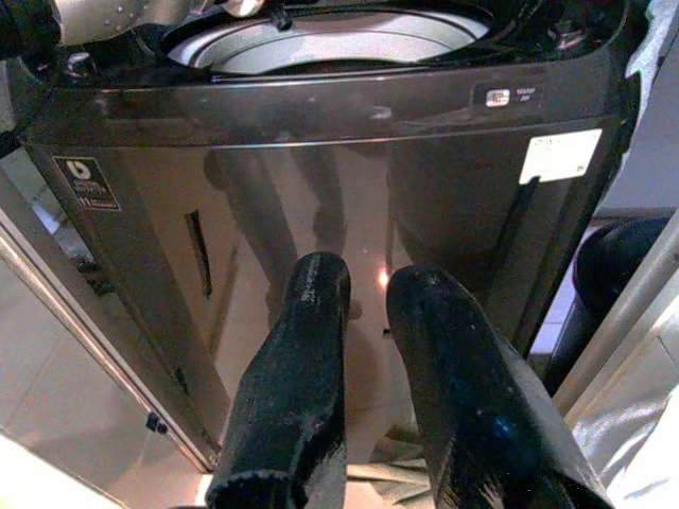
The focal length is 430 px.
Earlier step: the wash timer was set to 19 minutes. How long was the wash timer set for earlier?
The wash timer was set to 19 minutes.
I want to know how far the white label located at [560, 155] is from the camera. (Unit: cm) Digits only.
35.8
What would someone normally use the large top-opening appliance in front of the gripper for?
It looks like a washing machine, which is used for washing clothes.
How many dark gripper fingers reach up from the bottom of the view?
Two fingers
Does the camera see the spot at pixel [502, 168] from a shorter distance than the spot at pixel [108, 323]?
Yes.
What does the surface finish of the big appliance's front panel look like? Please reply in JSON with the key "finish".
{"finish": "glossy and reflective"}
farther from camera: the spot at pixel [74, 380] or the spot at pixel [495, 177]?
spot at pixel [74, 380]
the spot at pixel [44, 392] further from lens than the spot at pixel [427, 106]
Yes.
